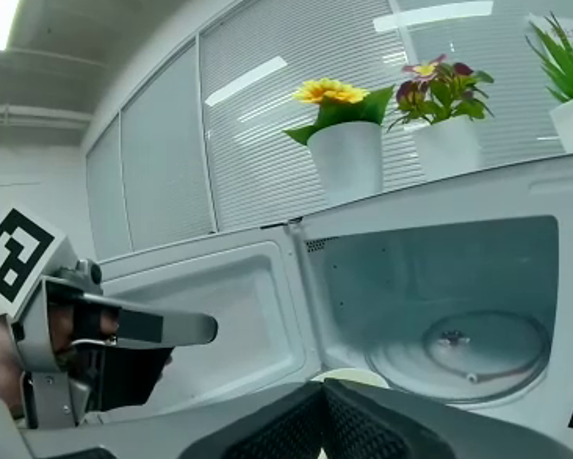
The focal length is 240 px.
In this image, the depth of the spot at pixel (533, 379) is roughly 0.12 meters.
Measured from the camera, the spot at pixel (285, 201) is 1.05 meters away.
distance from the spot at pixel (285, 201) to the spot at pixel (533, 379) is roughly 0.99 meters
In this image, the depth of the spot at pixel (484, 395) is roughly 0.14 meters.
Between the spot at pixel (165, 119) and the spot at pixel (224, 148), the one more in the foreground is the spot at pixel (224, 148).
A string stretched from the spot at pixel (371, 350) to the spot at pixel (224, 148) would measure 1.18 meters.
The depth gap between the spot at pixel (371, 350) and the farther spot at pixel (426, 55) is 0.41 meters.
